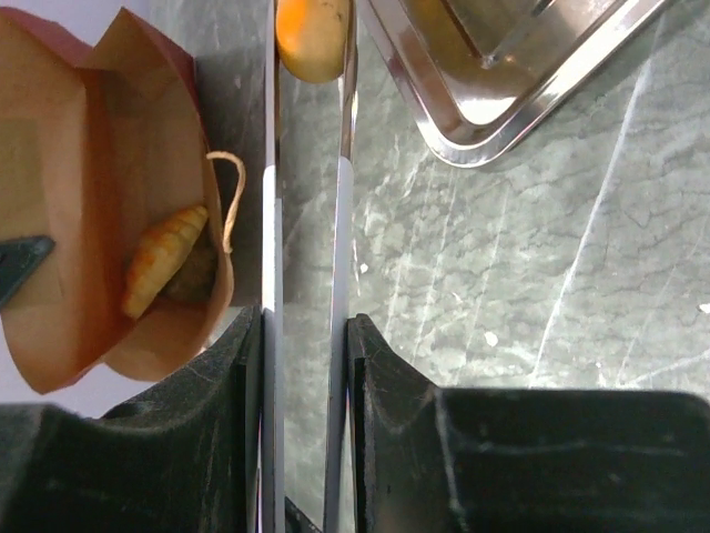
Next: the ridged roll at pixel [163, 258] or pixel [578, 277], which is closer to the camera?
Pixel [578, 277]
